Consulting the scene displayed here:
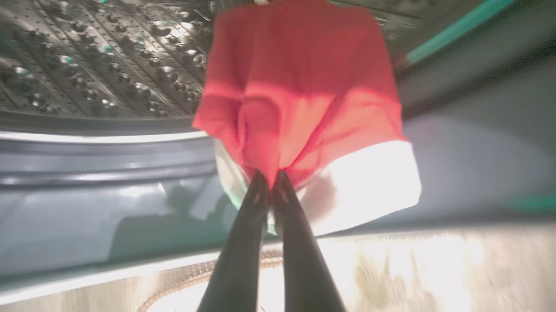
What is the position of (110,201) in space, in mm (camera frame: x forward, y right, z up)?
(134, -108, -24)

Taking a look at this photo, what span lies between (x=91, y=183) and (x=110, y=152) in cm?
2.3

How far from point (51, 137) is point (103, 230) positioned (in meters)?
0.074

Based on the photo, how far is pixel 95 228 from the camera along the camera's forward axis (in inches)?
5.14

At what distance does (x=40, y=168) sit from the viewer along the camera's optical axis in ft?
0.424

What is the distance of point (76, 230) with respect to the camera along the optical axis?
0.417 ft

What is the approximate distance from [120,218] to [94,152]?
1.91 inches

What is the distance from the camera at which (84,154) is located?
0.452ft

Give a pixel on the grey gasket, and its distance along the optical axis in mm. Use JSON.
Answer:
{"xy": [108, 160], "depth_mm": 140}

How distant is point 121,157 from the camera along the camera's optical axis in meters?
0.142

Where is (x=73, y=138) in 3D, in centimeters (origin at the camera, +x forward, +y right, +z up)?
(13.8, -13.8, 1.7)

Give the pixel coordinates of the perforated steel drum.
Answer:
(99, 56)

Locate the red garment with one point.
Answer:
(300, 86)

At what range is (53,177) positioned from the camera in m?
0.130

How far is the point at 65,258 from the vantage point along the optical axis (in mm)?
121

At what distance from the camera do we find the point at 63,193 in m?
0.129
